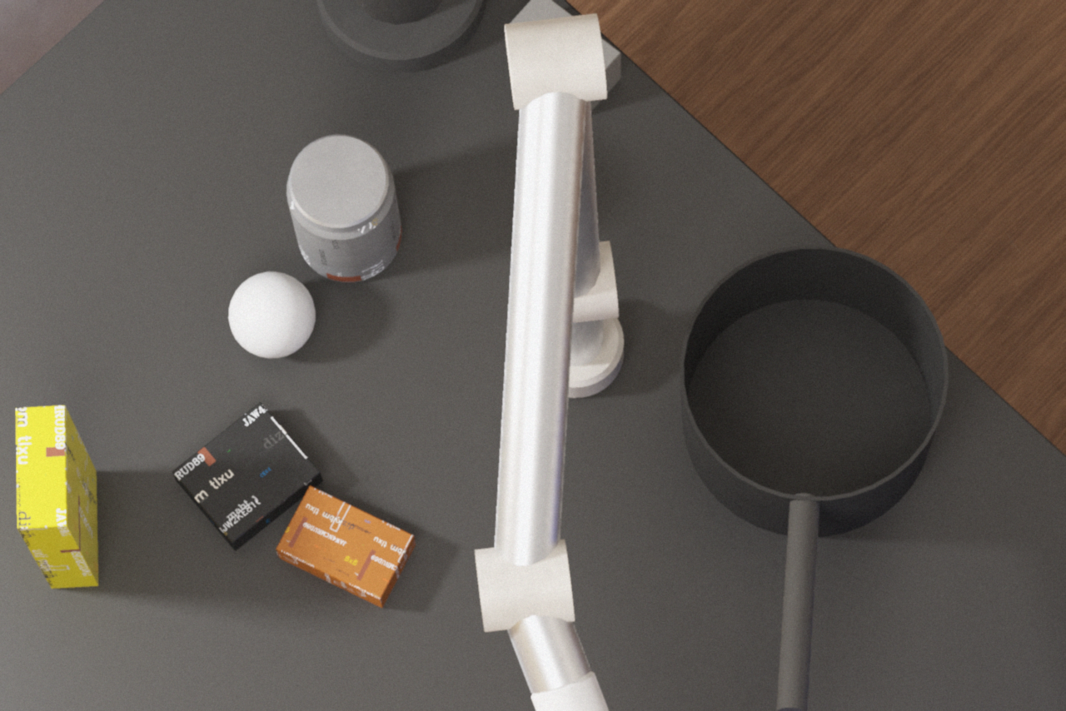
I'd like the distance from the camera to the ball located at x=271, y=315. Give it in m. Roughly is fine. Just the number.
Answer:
3.0
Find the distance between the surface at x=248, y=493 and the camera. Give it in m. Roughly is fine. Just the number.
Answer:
3.0
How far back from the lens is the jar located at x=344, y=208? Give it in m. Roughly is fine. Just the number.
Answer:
3.0
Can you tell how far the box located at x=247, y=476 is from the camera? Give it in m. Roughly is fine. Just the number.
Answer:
3.0
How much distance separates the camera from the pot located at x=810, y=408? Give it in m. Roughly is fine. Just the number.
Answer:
3.0
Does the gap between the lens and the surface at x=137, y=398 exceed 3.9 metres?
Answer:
nope
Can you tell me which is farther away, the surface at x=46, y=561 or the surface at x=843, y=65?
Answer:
surface at x=843, y=65
